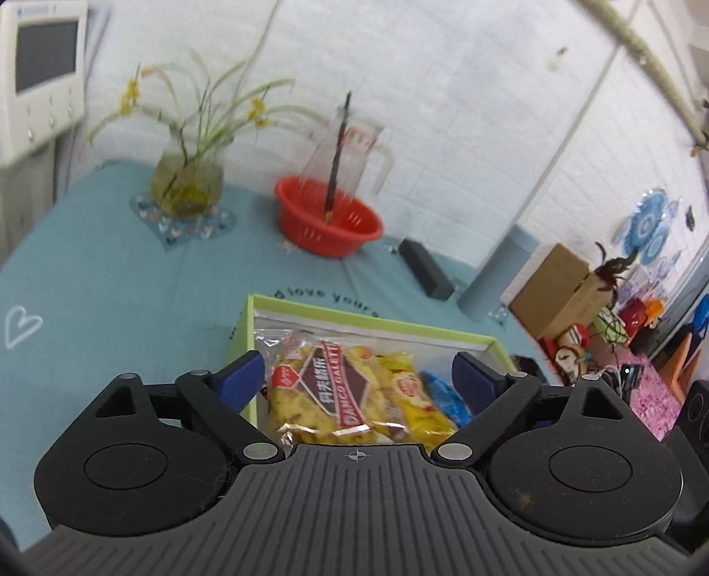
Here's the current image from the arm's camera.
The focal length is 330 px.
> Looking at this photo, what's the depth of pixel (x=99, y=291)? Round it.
25 cm
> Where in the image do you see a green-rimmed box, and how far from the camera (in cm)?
(x=377, y=320), 29 cm
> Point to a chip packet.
(x=330, y=392)
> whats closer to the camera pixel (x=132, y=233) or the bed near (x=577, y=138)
no bed visible
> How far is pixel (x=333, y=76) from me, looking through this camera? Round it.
47 cm
